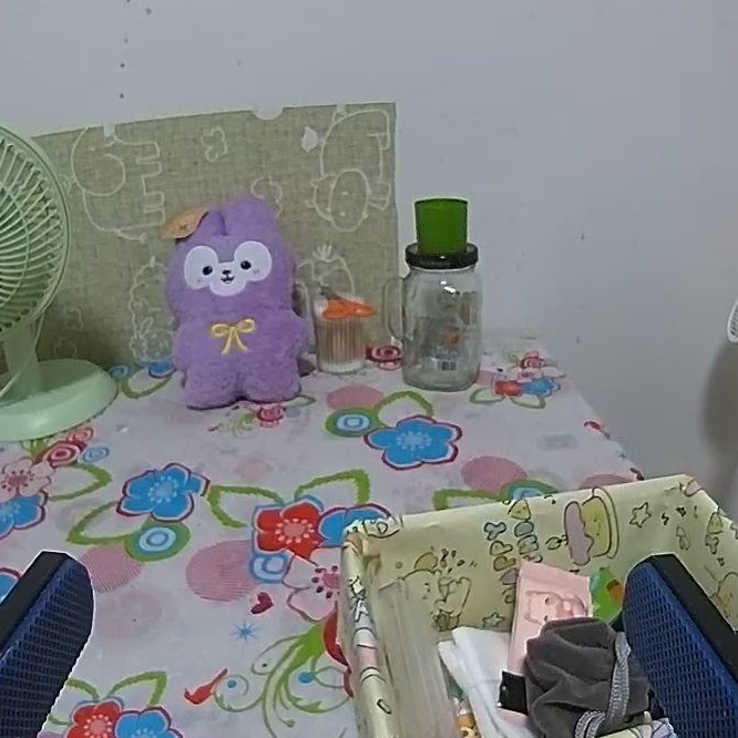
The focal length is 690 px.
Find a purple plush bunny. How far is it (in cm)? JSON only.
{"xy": [228, 284], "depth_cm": 66.6}
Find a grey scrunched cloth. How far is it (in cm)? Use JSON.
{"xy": [585, 684], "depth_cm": 24.2}
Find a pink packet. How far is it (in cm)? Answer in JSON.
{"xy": [549, 593], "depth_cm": 31.4}
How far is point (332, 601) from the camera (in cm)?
41.1
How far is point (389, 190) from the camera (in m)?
0.746
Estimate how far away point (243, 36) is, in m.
0.666
